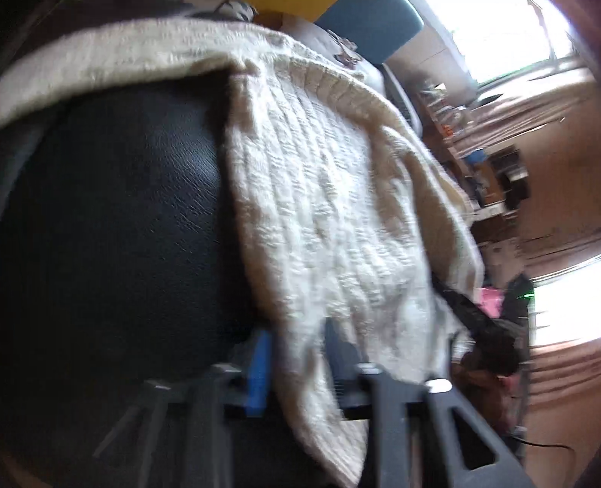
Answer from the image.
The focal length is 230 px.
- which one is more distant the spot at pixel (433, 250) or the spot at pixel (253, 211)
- the spot at pixel (433, 250)
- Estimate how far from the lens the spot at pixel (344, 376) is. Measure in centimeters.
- about 7.2 centimetres
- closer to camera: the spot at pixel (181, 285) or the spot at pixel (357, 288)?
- the spot at pixel (181, 285)
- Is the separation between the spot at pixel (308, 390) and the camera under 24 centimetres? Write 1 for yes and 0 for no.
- 1
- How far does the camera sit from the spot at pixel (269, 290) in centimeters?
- about 11.1 centimetres
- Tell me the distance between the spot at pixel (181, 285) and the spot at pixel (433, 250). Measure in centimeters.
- about 27.4 centimetres
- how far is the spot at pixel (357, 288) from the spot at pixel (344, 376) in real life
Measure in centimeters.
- about 8.1 centimetres
